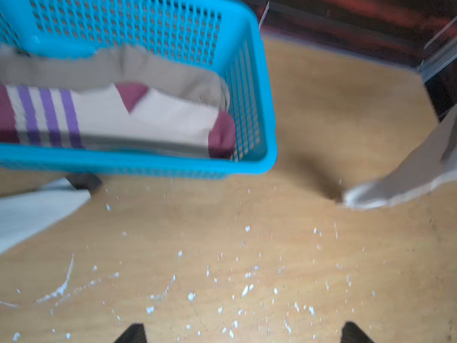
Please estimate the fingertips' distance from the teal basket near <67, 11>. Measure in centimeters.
43.7 centimeters
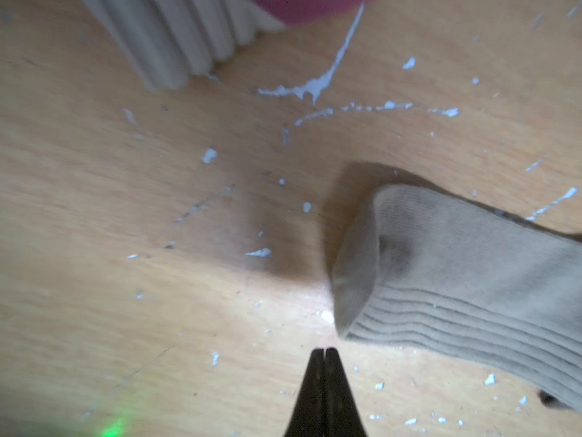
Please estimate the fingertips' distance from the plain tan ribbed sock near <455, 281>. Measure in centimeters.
7.7 centimeters
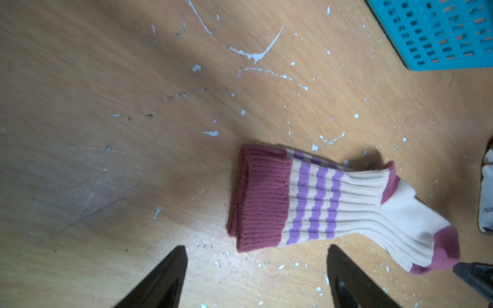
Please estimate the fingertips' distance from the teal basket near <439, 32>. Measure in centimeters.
26.0 centimeters
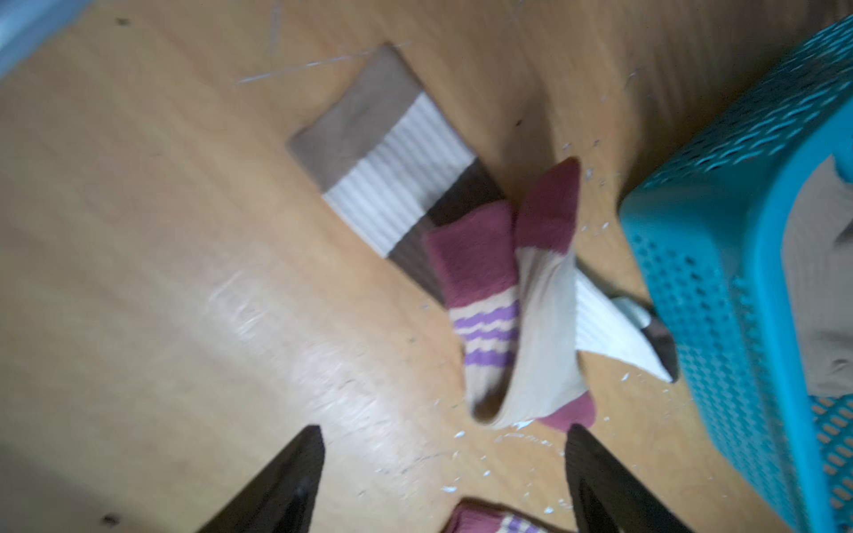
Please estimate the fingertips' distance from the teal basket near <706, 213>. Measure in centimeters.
15.2 centimeters
